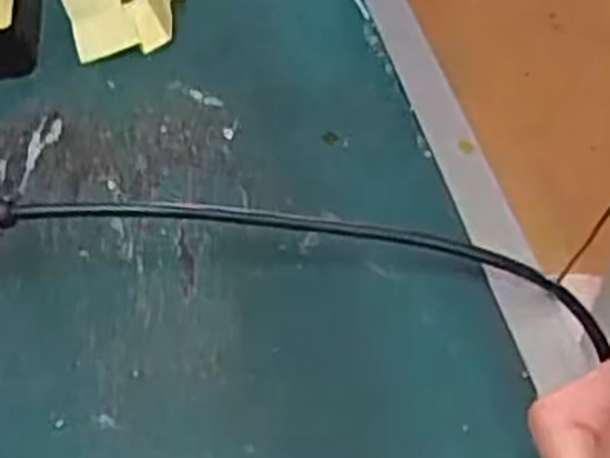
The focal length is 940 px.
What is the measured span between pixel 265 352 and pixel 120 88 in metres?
0.145

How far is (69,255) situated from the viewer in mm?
345

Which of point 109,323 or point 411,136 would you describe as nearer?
point 109,323

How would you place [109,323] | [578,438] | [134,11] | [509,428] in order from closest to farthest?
[578,438]
[509,428]
[109,323]
[134,11]

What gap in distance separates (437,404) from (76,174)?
168 millimetres

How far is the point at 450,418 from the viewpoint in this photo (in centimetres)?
30.1

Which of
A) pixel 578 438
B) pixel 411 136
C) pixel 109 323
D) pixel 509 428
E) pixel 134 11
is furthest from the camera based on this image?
pixel 134 11

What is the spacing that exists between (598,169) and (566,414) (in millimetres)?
1224

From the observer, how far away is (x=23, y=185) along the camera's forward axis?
36.9cm

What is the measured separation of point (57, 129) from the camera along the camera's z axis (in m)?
0.386

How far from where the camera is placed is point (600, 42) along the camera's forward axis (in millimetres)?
1535

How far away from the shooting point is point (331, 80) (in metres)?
0.396

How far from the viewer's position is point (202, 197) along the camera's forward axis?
36.3 cm

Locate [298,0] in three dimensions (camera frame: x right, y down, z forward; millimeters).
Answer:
(-3, -106, 432)

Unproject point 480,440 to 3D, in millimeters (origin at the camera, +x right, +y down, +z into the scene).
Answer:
(54, 66, 296)

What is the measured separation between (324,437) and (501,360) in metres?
0.064

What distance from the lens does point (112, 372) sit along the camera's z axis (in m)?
0.316

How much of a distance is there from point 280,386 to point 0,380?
95 millimetres

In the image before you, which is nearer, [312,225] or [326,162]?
[312,225]

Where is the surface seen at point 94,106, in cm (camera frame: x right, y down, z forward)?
(-8.9, -5.2, 39.2)

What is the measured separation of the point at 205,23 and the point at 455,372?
0.652ft

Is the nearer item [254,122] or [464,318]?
[464,318]

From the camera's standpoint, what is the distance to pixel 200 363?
0.317 meters
